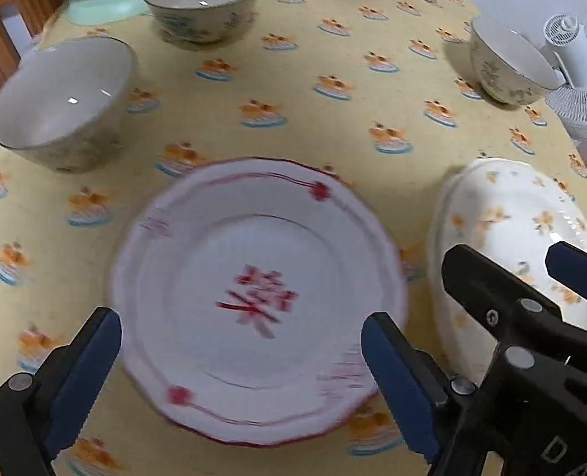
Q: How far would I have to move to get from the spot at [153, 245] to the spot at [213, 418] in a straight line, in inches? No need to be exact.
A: It's about 4 inches.
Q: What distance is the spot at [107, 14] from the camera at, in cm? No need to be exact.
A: 33 centimetres or so.
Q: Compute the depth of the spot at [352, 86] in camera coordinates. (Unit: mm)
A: About 316 millimetres from the camera.
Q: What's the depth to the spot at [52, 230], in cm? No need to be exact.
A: 22 centimetres, roughly.
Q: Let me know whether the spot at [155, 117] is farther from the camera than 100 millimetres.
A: Yes
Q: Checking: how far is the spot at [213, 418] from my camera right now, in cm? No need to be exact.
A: Around 16 centimetres.
